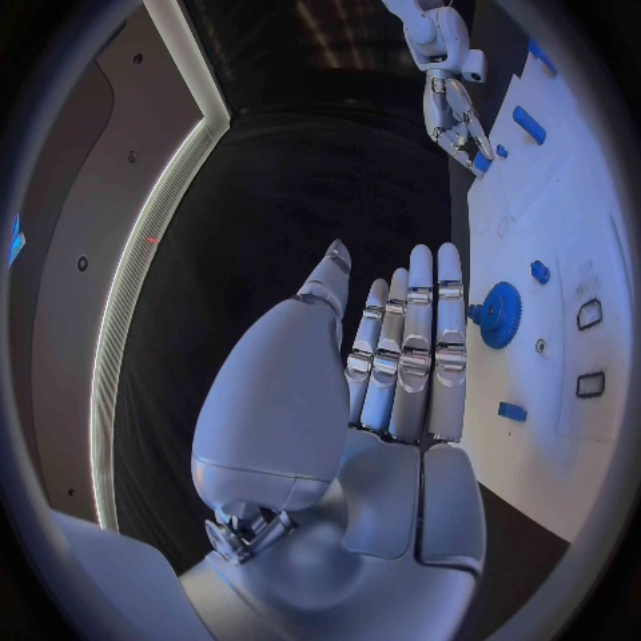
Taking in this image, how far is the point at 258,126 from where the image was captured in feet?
3.085

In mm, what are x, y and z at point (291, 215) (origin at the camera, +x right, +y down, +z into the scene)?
(-123, -323, 654)

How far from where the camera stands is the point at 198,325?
2.024ft

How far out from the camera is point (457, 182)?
0.323 metres

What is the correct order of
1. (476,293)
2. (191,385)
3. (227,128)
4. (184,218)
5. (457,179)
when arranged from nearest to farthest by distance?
1. (476,293)
2. (457,179)
3. (191,385)
4. (184,218)
5. (227,128)

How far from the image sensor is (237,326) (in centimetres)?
58.3

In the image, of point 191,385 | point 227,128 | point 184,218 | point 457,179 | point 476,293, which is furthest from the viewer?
point 227,128

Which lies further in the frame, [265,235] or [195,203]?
[195,203]

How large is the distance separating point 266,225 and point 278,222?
0.170 feet

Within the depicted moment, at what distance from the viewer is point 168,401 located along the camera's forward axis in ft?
1.829

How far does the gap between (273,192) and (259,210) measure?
0.284ft

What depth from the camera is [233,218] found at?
0.719 meters

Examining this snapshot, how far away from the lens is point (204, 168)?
95.7 cm

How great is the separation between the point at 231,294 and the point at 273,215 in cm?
29.5

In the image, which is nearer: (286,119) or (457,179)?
(457,179)

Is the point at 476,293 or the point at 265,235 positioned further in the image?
the point at 265,235

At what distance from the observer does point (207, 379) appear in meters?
0.556

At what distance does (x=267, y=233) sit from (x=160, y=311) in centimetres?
63.7

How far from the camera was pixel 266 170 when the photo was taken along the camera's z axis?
2.489 feet

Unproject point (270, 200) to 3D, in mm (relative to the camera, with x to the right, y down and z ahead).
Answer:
(-225, -404, 692)

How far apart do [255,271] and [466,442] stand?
2.196 feet

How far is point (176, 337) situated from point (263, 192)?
0.632 metres

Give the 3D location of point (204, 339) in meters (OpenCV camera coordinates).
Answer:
(-0.443, 0.059, 0.595)
